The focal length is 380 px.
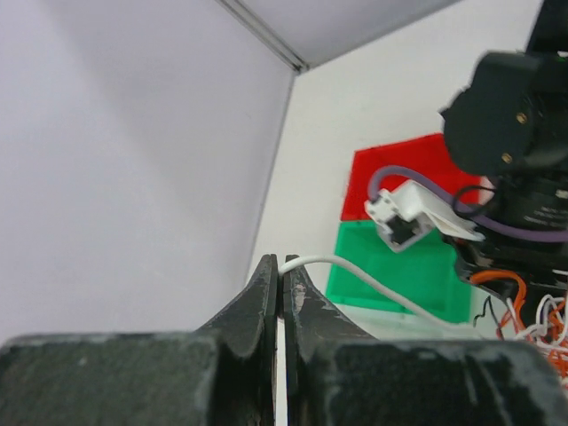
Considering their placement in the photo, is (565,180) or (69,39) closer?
(565,180)

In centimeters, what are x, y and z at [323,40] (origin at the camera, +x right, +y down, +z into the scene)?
(9.6, -41.9, 92.8)

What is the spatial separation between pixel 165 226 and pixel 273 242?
21.5cm

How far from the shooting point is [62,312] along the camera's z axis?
0.585 m

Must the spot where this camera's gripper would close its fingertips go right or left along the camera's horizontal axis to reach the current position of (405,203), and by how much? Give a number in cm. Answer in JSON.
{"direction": "right", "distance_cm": 9.4}

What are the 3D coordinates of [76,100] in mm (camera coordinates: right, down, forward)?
(-341, -185, 630)

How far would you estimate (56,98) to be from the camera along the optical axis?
60.9 centimetres

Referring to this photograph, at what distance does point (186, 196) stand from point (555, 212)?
627 millimetres

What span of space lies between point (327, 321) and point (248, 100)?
0.861m

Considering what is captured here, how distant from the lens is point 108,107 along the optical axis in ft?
2.183

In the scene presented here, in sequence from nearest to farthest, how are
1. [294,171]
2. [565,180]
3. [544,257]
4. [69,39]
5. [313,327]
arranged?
[313,327] → [565,180] → [544,257] → [69,39] → [294,171]

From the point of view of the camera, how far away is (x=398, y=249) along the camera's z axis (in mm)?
304

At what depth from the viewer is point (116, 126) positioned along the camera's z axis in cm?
67.2

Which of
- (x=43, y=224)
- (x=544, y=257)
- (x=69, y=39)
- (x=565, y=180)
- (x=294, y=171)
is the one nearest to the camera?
(x=565, y=180)

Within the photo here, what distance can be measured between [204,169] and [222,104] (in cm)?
15.9

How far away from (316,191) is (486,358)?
2.388ft

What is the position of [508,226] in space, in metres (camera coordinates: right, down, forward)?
(0.153, 0.009, 0.258)

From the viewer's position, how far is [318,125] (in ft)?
2.718

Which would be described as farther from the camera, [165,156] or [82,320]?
[165,156]

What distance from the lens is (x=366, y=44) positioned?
84.7 cm

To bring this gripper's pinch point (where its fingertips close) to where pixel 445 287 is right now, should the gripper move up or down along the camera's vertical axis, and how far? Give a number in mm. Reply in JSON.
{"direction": "down", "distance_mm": 80}

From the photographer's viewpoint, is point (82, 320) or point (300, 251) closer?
point (82, 320)

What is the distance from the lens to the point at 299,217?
76.2 cm

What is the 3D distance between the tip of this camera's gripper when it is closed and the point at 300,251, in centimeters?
57.7

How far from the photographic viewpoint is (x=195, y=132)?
784 millimetres

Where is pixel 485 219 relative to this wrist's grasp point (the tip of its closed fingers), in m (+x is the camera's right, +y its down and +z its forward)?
(0.143, -0.014, 0.119)

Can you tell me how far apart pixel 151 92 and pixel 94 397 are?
0.770 m
